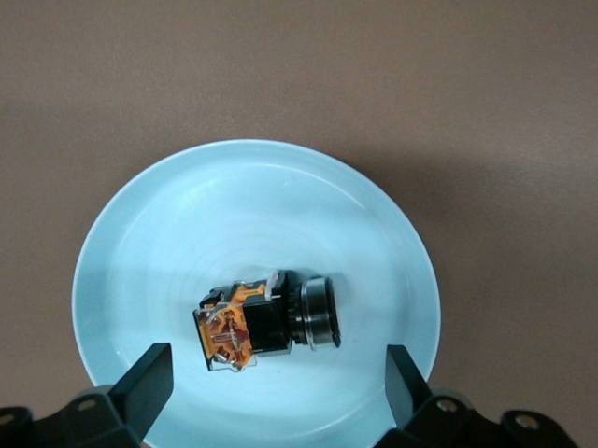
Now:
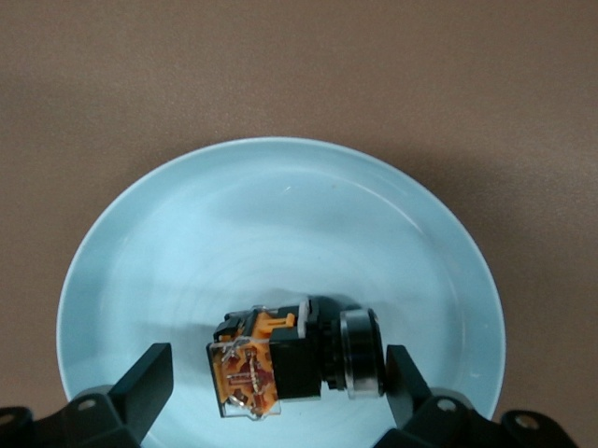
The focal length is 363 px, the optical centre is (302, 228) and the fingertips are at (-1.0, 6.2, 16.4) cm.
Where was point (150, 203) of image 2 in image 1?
[142, 200]
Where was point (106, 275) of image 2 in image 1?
[109, 262]
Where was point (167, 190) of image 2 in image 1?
[155, 188]
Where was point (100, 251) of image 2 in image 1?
[103, 242]
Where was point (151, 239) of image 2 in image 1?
[145, 230]
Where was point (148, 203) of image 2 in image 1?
[140, 199]
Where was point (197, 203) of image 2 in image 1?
[181, 197]
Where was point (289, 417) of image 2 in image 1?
[263, 368]
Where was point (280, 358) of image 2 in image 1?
[252, 319]
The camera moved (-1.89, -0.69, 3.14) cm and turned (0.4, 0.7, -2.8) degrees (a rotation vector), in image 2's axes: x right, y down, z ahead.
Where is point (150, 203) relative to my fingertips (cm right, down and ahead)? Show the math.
In image 1: (142, 200)
Lens distortion: small, but the point shifts too little to triangulate reliably
Depth ≈ 14.5 cm
Right of the camera = (x − centre x) × depth ÷ focal length = (150 − 302) × 14.5 ÷ 363 = -6.1 cm
Down from the camera = (y − centre y) × depth ÷ focal length = (203 − 228) × 14.5 ÷ 363 = -1.0 cm
From the fingertips = (right, down, depth) − fingertips = (-6.1, -1.0, 14.5) − (-1.0, 6.2, 16.4) = (-5.1, -7.2, -1.9) cm
Between the fingers? no
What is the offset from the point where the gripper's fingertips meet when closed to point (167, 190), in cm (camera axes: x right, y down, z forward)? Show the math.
In image 1: (155, 188)
Lens distortion: small, but the point shifts too little to triangulate reliably
Depth ≈ 14.4 cm
Right of the camera = (x − centre x) × depth ÷ focal length = (167 − 302) × 14.4 ÷ 363 = -5.4 cm
Down from the camera = (y − centre y) × depth ÷ focal length = (190 − 228) × 14.4 ÷ 363 = -1.5 cm
From the fingertips = (right, down, depth) − fingertips = (-5.4, -1.5, 14.4) − (-1.0, 6.2, 16.4) = (-4.4, -7.7, -2.0) cm
Between the fingers? no
